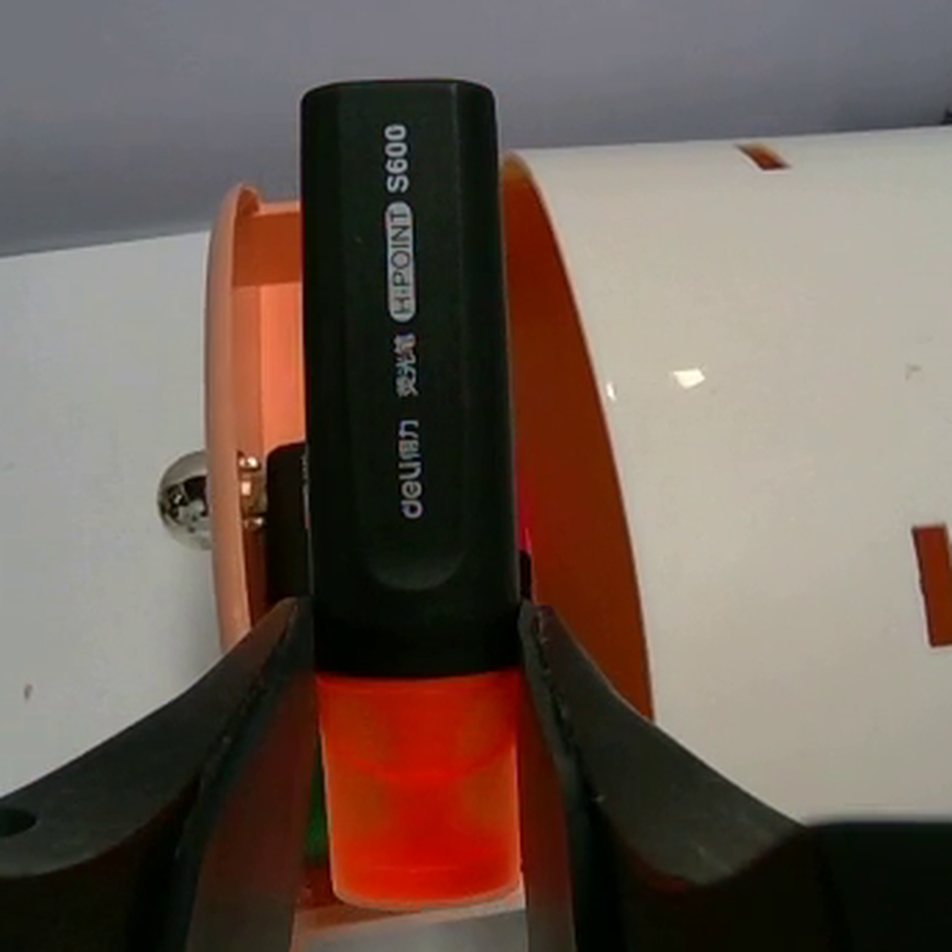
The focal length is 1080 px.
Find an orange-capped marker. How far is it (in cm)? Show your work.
Pixel: (400, 163)
Opposite edges: (391, 84), (431, 903)
Apparent size = √((431 - 391)² + (903 - 84)²) = 820 px
Actual size ≈ 10.6 cm
Distance from the camera = focal length · actual size / apparent size = 1080 · 10.6 / 820 = 14.0 cm
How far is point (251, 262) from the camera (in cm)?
28.2
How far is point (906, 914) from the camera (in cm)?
3.2
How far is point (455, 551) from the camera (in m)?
0.136
